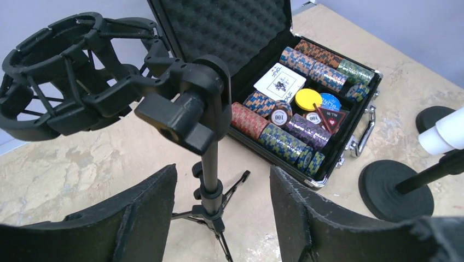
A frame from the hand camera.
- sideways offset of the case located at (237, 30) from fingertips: Right: 1.3 cm.
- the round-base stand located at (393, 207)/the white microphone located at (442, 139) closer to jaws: The white microphone.
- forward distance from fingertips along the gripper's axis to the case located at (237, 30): 32.8 cm.
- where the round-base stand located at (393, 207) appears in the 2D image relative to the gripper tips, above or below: Below.
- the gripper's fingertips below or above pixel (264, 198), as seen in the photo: Above.
